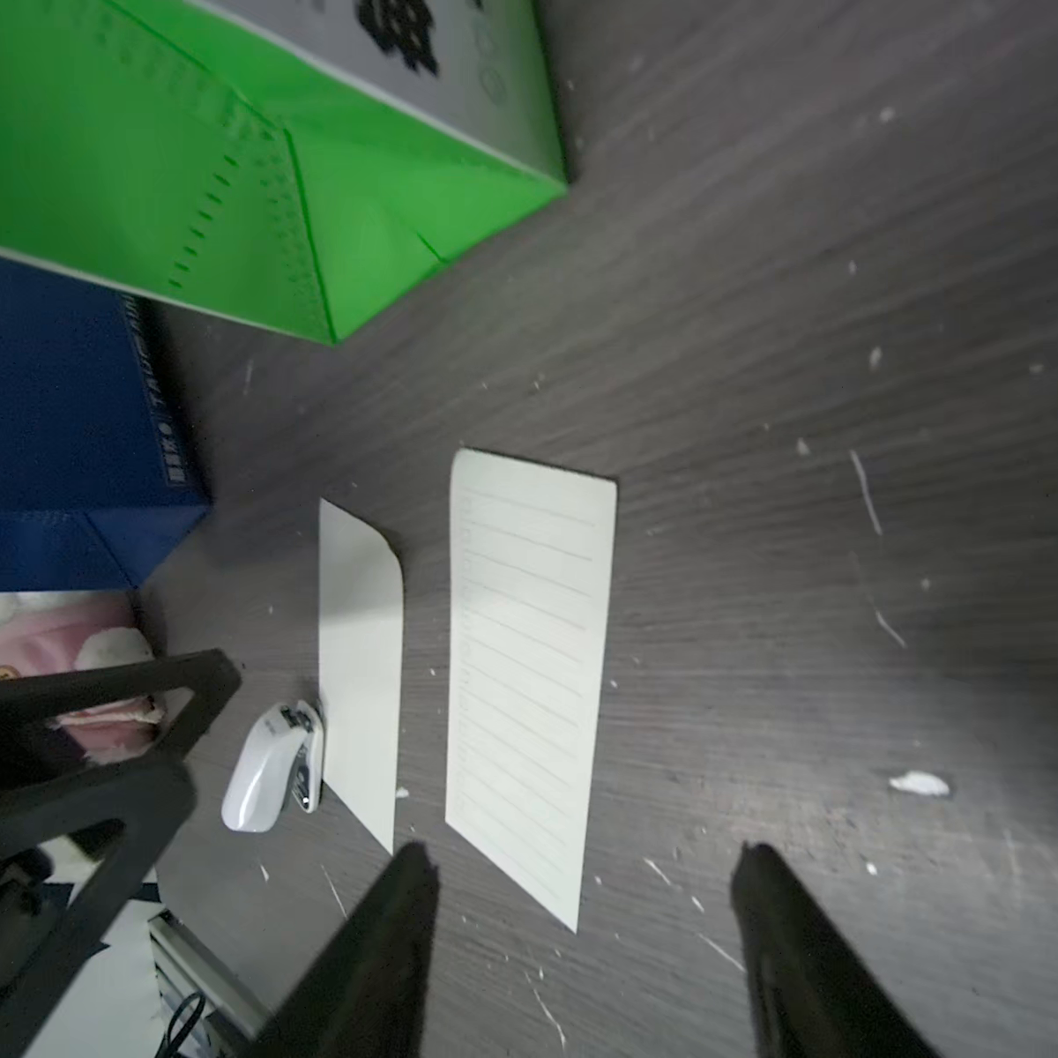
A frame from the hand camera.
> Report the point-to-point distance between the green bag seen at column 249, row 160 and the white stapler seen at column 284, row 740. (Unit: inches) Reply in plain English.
Looks like 9.0 inches.
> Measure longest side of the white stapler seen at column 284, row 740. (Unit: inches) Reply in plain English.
About 2.3 inches.
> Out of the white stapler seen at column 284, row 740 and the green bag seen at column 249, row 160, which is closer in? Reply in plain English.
The green bag is closer to the camera.
